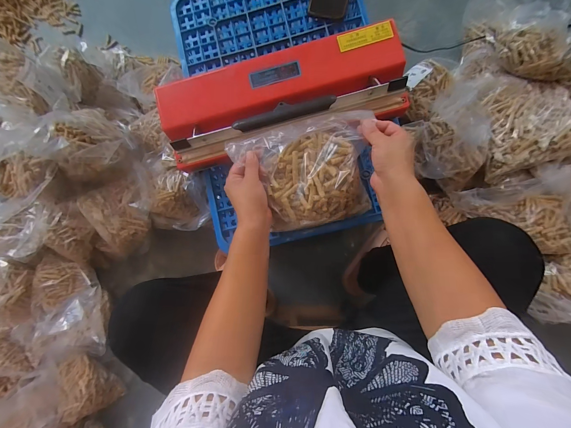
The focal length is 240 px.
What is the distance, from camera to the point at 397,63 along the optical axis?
0.400 meters

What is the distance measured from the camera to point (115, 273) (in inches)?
32.51

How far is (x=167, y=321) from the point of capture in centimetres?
42.9

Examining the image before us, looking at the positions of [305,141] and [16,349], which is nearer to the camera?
[305,141]

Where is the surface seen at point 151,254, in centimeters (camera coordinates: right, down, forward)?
(-43.7, 13.2, 79.2)

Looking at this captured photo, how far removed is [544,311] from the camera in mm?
644

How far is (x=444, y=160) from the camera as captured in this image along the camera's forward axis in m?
0.611

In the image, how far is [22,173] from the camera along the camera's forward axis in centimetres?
55.6

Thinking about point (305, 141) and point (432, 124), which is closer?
point (305, 141)

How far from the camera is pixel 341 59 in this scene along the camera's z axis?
409 millimetres

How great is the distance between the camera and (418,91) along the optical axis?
0.681m

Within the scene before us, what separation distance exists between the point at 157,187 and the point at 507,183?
0.892 metres

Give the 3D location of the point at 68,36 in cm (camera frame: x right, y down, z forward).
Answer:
(-81.1, -66.6, 91.1)

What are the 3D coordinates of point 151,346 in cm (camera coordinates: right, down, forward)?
(-22.3, 22.1, 40.5)

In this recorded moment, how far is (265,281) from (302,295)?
0.421 m

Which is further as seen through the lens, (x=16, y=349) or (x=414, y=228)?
(x=16, y=349)

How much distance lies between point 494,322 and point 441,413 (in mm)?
112

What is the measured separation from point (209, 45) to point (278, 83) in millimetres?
238

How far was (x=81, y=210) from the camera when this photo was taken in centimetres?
66.2

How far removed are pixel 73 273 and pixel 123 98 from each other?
1.788ft

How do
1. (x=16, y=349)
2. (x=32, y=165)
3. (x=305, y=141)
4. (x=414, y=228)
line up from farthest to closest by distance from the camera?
(x=16, y=349) → (x=32, y=165) → (x=305, y=141) → (x=414, y=228)

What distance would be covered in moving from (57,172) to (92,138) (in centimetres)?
11.6

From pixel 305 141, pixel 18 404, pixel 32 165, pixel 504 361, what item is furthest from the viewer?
pixel 18 404
